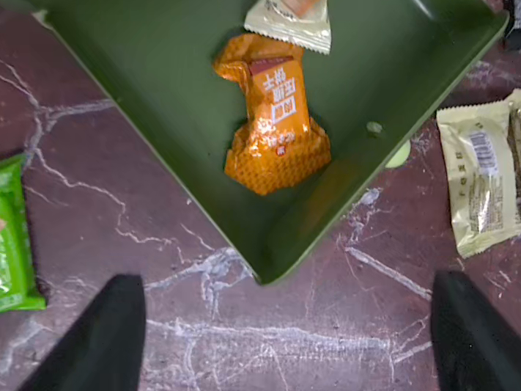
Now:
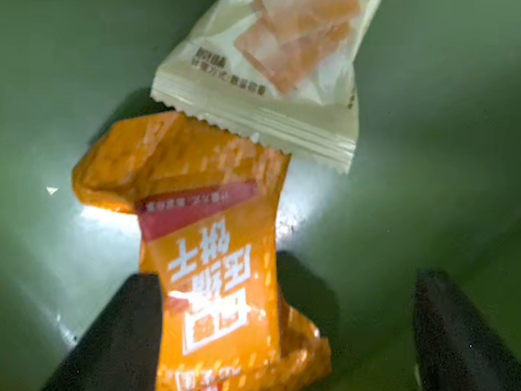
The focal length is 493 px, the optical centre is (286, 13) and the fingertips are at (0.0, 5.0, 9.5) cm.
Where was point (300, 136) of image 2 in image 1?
[307, 38]
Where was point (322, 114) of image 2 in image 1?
[315, 26]
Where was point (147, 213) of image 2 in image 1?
[252, 65]
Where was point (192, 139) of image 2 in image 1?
[263, 42]
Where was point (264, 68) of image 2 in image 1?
[291, 8]
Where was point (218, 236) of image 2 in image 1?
[281, 74]
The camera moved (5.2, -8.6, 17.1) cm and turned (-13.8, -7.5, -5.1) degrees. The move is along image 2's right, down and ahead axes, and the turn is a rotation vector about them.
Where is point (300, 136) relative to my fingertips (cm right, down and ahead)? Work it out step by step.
Same point in image 1: (307, 38)
Lens distortion: small
With the camera's turn undone = (307, 38) rotated by (13.8, 7.5, 5.1) degrees = (377, -78)
Parallax in y = -78 − 136 = -214 px
Pixels from centre = -78 − 13 = -91 px
Depth = (focal length × move down − pixels from centre × move ahead) ÷ parallax = (493 × (-8.6) − (-91) × 17.1) ÷ (-214) = (-4239.8 − (-1556.1)) ÷ (-214) = -2683.7 ÷ (-214) = 12.5 cm
Right of the camera ≈ 0.4 cm
Down from the camera ≈ 2.9 cm
From the fingertips = (right, down, depth) − fingertips = (0.4, 2.9, 12.5) − (0.0, 5.0, 9.5) = (0.4, -2.1, 3.0) cm
If I closed now, would that point be between the fingertips? no
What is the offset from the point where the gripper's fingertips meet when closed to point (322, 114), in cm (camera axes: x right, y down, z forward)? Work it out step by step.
Same point in image 1: (315, 26)
Lens distortion: small
With the camera's turn undone = (315, 26) rotated by (13.8, 7.5, 5.1) degrees = (386, -90)
Parallax in y = -90 − 114 = -204 px
Pixels from centre = -90 − 13 = -103 px
Depth = (focal length × move down − pixels from centre × move ahead) ÷ parallax = (493 × (-8.6) − (-103) × 17.1) ÷ (-204) = (-4239.8 − (-1761.3)) ÷ (-204) = -2478.5 ÷ (-204) = 12.1 cm
Right of the camera ≈ 0.9 cm
Down from the camera ≈ 2.3 cm
From the fingertips = (right, down, depth) − fingertips = (0.9, 2.3, 12.1) − (0.0, 5.0, 9.5) = (0.9, -2.7, 2.6) cm
If I closed now, would that point be between the fingertips? no
